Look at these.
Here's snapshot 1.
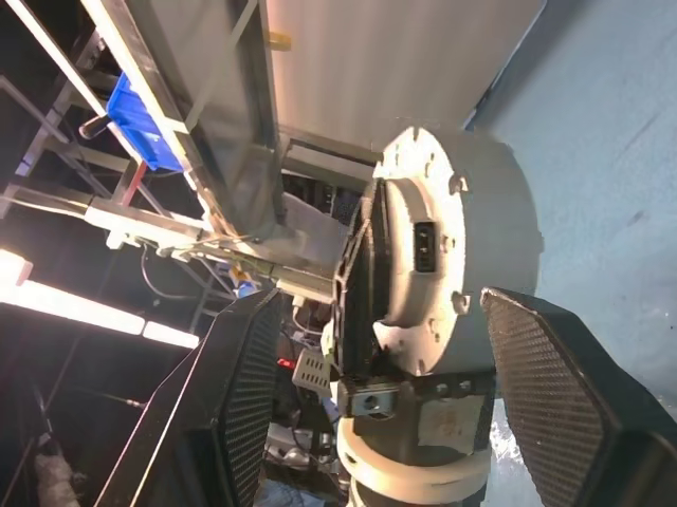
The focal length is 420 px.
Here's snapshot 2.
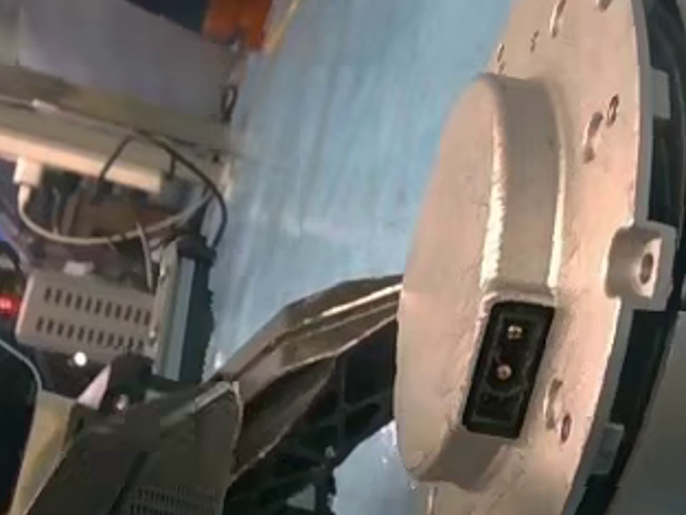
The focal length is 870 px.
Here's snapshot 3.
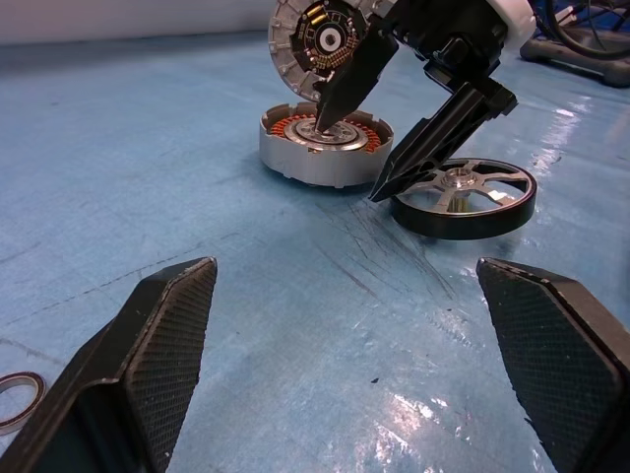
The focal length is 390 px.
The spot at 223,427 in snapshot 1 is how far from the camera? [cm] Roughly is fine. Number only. 6
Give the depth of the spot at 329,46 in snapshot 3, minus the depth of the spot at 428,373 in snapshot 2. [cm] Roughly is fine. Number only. 17
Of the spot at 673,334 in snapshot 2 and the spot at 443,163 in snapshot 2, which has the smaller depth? spot at 673,334 in snapshot 2
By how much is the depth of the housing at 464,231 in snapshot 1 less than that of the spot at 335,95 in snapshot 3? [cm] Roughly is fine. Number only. 14
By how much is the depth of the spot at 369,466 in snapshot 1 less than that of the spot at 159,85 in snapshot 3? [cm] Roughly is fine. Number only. 29
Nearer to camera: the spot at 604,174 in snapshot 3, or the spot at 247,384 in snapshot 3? spot at 247,384 in snapshot 3
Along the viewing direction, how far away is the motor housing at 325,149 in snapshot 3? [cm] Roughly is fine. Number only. 25
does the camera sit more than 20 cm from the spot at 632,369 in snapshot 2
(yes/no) No.
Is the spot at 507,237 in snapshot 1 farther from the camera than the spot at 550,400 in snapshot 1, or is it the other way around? spot at 507,237 in snapshot 1
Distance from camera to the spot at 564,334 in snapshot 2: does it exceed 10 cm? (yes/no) No.
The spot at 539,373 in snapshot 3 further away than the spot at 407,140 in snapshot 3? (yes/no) No.
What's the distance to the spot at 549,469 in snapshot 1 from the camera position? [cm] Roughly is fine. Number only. 7
